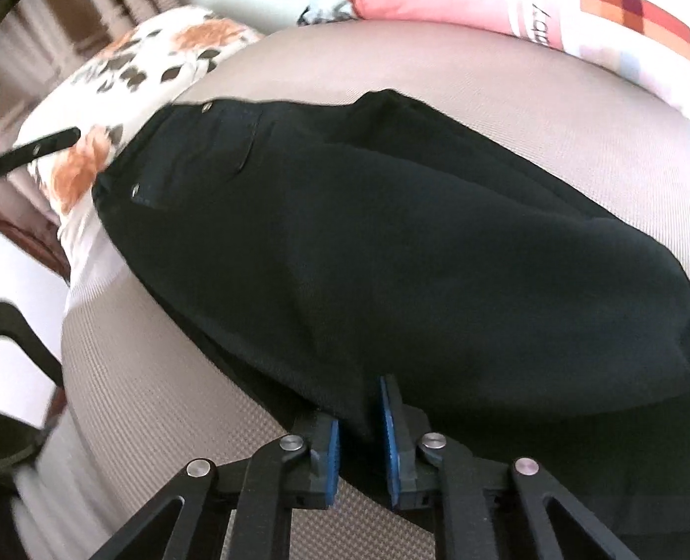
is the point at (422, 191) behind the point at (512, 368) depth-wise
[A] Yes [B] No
A
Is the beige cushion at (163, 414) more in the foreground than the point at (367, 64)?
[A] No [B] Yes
B
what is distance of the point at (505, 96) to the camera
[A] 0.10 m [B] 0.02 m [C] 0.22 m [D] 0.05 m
C
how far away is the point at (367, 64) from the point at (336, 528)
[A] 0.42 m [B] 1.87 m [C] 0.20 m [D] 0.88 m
A
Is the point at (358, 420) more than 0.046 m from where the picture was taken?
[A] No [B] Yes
B
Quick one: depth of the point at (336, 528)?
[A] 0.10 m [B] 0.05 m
A
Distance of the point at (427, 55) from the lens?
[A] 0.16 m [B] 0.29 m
B
